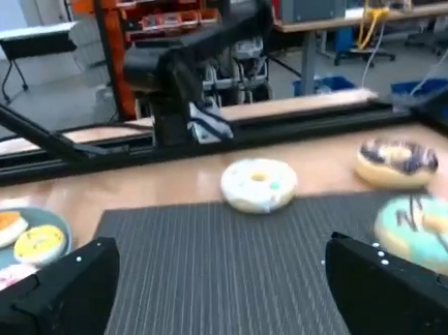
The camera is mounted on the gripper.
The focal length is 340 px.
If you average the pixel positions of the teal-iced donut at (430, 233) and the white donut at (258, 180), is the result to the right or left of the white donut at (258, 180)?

right

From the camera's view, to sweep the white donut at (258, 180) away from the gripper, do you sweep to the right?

yes

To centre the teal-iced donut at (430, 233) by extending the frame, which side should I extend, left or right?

right

